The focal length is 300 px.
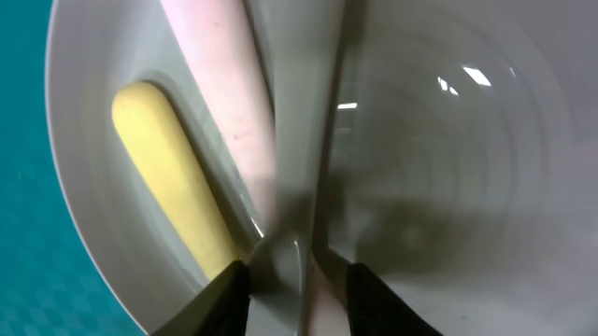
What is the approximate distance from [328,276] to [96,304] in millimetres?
128

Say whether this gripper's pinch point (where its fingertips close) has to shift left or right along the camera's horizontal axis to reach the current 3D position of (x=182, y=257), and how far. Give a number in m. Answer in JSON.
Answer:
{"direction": "left", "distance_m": 0.043}

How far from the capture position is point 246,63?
78mm

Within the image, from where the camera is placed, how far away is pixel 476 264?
89 millimetres

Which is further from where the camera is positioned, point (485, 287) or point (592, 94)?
point (485, 287)

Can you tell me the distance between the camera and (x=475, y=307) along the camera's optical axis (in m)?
0.09

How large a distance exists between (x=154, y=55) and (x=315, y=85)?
0.05 m

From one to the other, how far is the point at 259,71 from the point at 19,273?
0.18 meters

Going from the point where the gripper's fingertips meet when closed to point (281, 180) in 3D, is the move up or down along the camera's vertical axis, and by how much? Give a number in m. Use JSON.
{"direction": "up", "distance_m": 0.031}

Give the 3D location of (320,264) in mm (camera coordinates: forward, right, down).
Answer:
(98, 8, 32)

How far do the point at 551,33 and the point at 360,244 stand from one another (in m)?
0.07

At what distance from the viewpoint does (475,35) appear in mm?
72

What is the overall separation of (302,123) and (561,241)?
77 mm

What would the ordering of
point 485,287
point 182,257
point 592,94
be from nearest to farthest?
point 592,94 < point 485,287 < point 182,257

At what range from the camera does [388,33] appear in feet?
0.26

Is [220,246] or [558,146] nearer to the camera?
[558,146]

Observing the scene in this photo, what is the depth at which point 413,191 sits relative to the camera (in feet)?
0.29

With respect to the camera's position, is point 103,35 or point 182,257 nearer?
point 103,35

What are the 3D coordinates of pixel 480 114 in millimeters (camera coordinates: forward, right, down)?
(77, 47, -13)

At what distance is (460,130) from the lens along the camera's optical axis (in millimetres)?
80

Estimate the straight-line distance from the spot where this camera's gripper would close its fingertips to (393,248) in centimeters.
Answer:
3.2

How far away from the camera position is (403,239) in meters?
0.09

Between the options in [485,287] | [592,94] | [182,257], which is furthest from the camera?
[182,257]

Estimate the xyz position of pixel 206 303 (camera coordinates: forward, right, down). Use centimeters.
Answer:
(6.5, -1.9, 3.0)

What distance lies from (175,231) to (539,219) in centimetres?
11.4

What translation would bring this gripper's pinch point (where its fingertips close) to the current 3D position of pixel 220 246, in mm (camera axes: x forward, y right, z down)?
(0, -24, -10)

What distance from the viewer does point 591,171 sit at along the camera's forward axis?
0.07 meters
